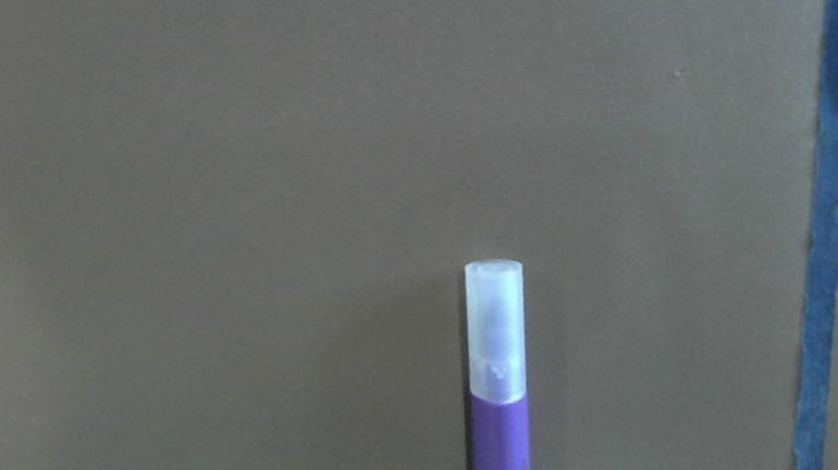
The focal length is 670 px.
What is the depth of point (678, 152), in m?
0.190
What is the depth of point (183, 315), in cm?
18.6
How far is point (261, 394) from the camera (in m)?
0.189
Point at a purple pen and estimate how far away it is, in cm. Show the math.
Position in the image: (494, 279)
Opposite edges: (470, 386), (525, 384)
Size in pixels = √((525 − 470)² + (386 − 384)²) = 55 px
Physical size ≈ 1.5 cm
Depth = focal length × physical size ÷ size in pixels = 670 × 1.5 ÷ 55 = 18.3 cm
